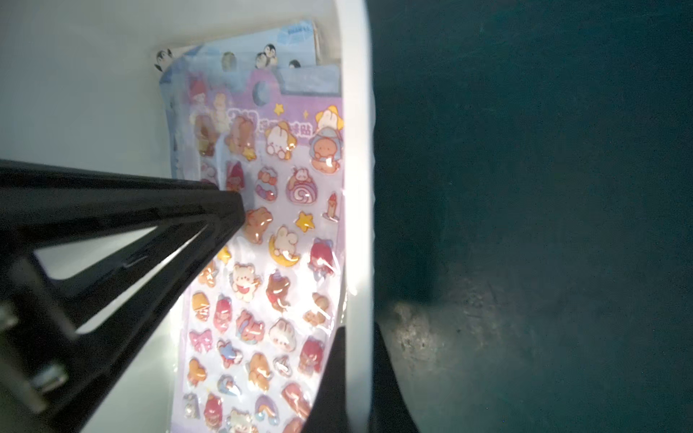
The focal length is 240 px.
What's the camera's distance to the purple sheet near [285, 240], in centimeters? It's 12.5 cm away.
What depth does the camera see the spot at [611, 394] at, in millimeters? Maybe 120 mm.
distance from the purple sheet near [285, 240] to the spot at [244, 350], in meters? I get 0.067 m.
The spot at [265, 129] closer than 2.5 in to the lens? no
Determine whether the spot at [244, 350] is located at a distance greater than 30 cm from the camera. no
